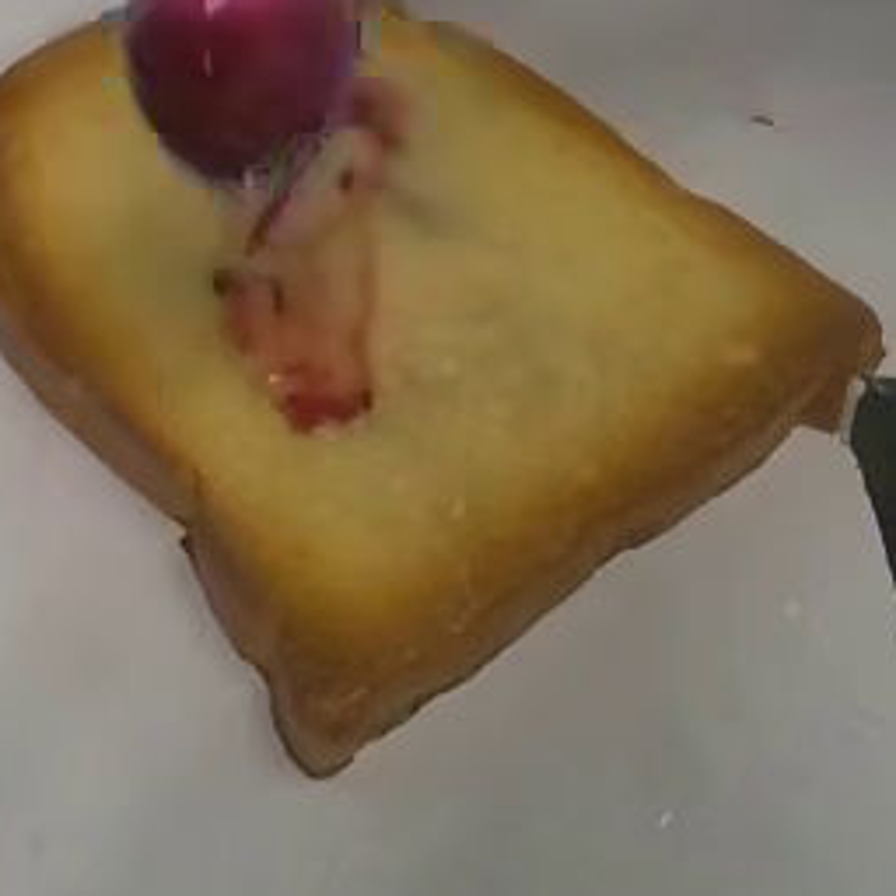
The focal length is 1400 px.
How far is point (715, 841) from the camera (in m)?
0.176
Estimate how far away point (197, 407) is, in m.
0.197
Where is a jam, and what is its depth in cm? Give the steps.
Pixel: (295, 274)
Endpoints: (229, 242), (375, 259)
Span in pixels = √((375 − 229)² + (259 − 242)²) = 147 px
Physical span ≈ 2.3 cm
Depth = focal length × physical span / span in pixels = 1400 × 2.3 / 147 = 21.9 cm
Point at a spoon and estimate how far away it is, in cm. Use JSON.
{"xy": [243, 47], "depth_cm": 15.3}
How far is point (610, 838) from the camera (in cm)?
17.6
